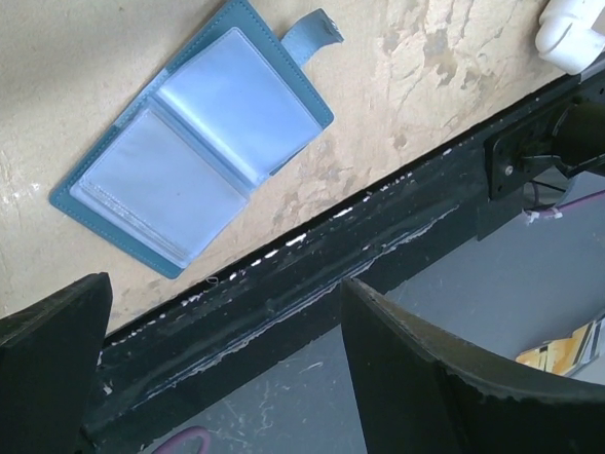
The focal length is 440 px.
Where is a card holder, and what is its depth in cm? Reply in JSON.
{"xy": [201, 151], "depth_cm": 26.9}
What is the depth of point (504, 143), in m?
0.401
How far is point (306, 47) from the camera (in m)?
0.272
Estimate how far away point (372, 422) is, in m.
0.110
